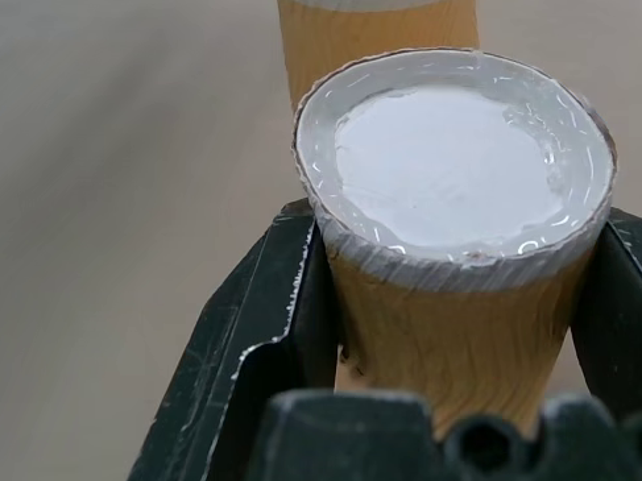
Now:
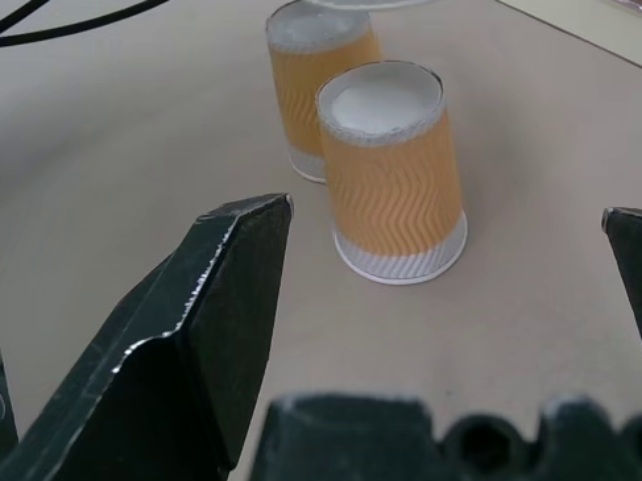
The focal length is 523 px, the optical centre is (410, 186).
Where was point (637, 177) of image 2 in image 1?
out of view
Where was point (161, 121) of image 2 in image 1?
[188, 74]
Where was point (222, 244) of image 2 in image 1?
on the gripper
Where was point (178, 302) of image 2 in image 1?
on the gripper
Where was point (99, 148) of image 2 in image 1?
[104, 91]
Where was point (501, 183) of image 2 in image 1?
hidden
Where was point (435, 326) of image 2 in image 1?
out of view
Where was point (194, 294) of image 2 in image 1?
on the gripper
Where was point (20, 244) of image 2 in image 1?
out of view
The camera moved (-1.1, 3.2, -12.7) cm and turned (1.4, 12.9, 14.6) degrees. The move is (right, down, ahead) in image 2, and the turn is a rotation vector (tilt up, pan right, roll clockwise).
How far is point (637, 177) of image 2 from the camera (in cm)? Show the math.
Same point in image 1: out of view, so can't triangulate
Depth ~ 30.2 cm
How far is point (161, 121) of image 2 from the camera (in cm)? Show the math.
Same point in image 1: (188, 74)
Lens distortion: small
Without the rotation = (188, 74) rotated by (-1.4, -12.9, -14.6) degrees = (10, 156)
Parallax in x = 10 - 161 = -151 px
Pixels from centre = 10 - 410 = -400 px
Depth = (focal length * move right - pixels from centre * move ahead) / parallax = (523 * (-1.1) - (-400) * (-12.7)) / (-151) = (-575.3 - 5080) / (-151) = -5655.3 / (-151) = 37.5 cm
